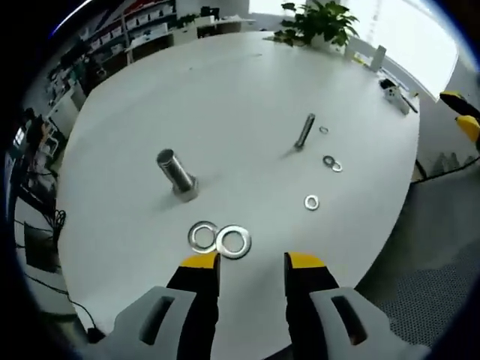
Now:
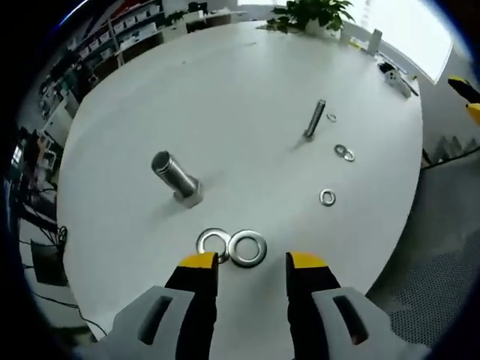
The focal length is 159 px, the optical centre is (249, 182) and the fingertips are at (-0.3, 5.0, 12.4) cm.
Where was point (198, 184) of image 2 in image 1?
[195, 181]
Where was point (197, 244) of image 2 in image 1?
[189, 235]
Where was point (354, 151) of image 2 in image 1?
[342, 162]
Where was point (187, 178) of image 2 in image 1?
[186, 175]
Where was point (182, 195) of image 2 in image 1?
[180, 190]
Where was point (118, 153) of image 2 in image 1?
[123, 147]
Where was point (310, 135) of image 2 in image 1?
[300, 145]
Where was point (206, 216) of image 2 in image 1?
[201, 211]
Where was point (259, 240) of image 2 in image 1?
[244, 235]
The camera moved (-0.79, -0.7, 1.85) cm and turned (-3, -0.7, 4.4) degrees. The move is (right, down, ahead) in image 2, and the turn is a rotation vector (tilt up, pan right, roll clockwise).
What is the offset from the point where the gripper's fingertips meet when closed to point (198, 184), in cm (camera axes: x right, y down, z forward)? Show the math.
Same point in image 1: (195, 181)
Lens distortion: small
With the camera's turn undone = (195, 181) rotated by (3, 0.7, -4.4) degrees = (197, 177)
Shift in y = 177 − 184 = -7 px, too small to triangulate
Depth by eye ≈ 15.8 cm
Right of the camera ≈ -5.3 cm
Down from the camera ≈ 0.1 cm
From the fingertips = (right, down, depth) − fingertips = (-5.3, 0.1, 15.8) − (-0.3, 5.0, 12.4) = (-5.0, -4.9, 3.4) cm
Between the fingers? no
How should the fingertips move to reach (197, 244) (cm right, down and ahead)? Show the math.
Same point in image 1: (189, 235)
Lens distortion: small
With the camera's turn undone = (189, 235) rotated by (3, 0.7, -4.4) degrees = (196, 230)
Shift in y = 230 − 244 = -14 px
Pixels from centre = 230 − 182 = 48 px
Depth = (focal length × move down − pixels from centre × move ahead) ÷ shift = (159 × (-0.7) − 48 × 1.85) ÷ (-14) = (-111.3 − 88.8) ÷ (-14) = -200.1 ÷ (-14) = 14.3 cm
Right of the camera ≈ -5.2 cm
Down from the camera ≈ 6.0 cm
From the fingertips = (right, down, depth) − fingertips = (-5.2, 6.0, 14.3) − (-0.3, 5.0, 12.4) = (-4.9, 1.0, 1.9) cm
Between the fingers? no
